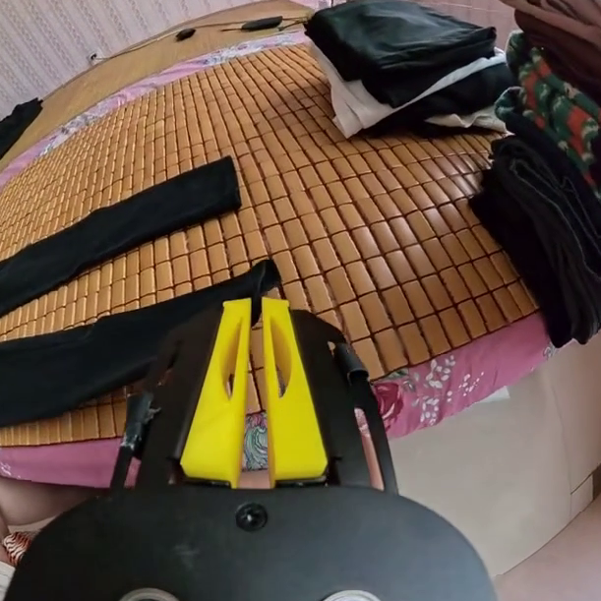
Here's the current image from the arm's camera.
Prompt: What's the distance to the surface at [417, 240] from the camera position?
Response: About 0.309 meters

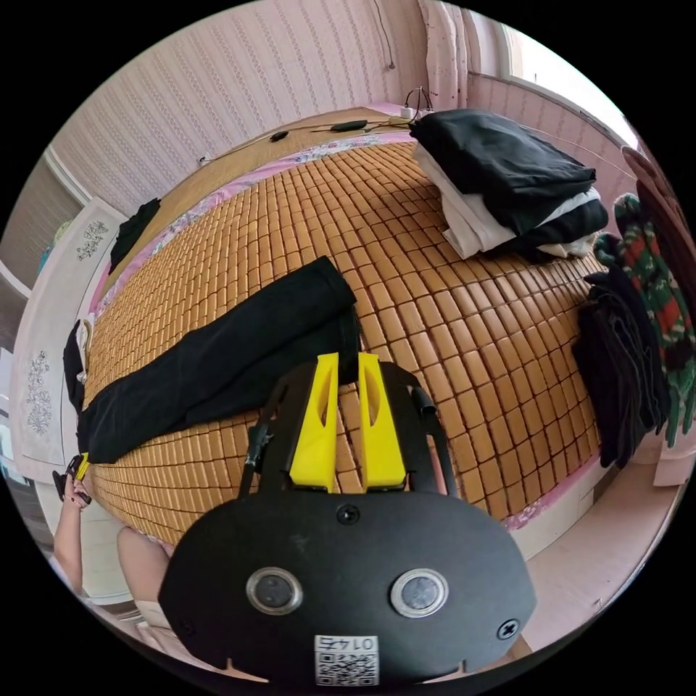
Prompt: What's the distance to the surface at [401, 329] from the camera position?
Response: About 0.229 meters

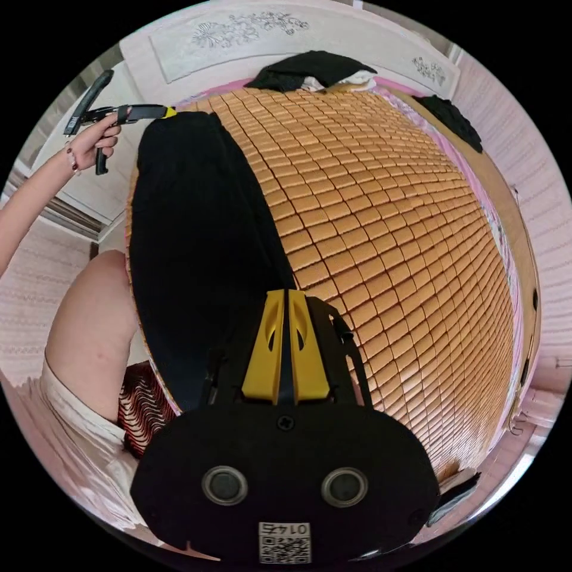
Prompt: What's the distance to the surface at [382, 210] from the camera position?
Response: About 0.214 meters

